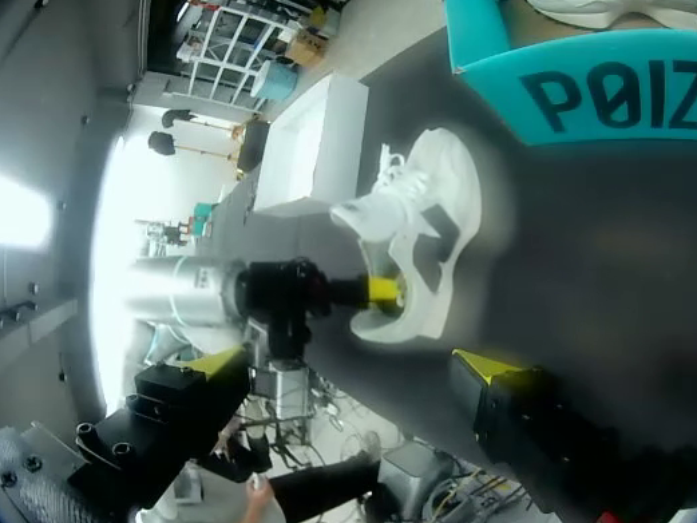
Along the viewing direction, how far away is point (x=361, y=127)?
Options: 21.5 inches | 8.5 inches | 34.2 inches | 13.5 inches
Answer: 21.5 inches
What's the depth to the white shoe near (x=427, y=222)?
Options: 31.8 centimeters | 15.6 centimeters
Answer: 31.8 centimeters
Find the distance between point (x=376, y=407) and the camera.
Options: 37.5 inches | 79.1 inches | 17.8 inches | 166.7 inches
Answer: 17.8 inches
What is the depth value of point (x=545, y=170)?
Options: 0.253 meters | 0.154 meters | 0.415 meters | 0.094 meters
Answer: 0.253 meters
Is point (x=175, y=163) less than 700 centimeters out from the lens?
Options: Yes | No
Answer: Yes
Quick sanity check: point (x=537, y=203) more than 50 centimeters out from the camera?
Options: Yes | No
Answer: No
